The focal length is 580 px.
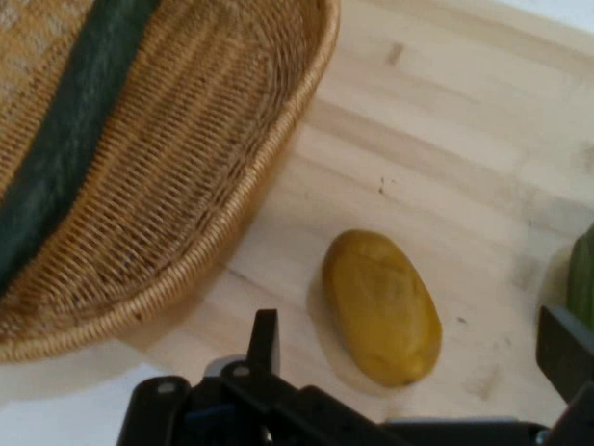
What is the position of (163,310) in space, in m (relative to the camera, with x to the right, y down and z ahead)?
(-0.082, 0.054, 0.359)

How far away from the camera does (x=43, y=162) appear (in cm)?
32.6

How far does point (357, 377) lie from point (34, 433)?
187mm

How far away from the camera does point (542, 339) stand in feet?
0.57

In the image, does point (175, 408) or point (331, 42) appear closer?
point (175, 408)

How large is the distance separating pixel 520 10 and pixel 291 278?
0.27m

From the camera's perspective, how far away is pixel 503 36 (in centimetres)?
43.1

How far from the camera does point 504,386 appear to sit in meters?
0.33

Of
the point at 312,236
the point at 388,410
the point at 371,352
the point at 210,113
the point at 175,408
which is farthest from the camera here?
the point at 210,113

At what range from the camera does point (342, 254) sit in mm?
315

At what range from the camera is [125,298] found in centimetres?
35.7

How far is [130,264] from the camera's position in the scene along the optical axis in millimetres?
366

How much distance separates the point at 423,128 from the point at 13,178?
0.26 metres

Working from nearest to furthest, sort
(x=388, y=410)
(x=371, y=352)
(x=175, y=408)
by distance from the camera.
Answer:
(x=175, y=408) → (x=371, y=352) → (x=388, y=410)

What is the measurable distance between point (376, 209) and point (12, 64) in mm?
283

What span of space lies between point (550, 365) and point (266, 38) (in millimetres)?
330

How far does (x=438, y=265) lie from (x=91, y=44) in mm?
261

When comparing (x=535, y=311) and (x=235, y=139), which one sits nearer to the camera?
(x=535, y=311)

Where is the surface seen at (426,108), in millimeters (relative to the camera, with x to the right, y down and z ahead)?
(90, -80, 409)

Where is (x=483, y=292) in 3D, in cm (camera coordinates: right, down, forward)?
(11.3, 4.2, 35.3)

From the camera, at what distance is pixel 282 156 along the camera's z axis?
1.312 ft

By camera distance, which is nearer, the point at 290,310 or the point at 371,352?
the point at 371,352

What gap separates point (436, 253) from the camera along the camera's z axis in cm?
36.4
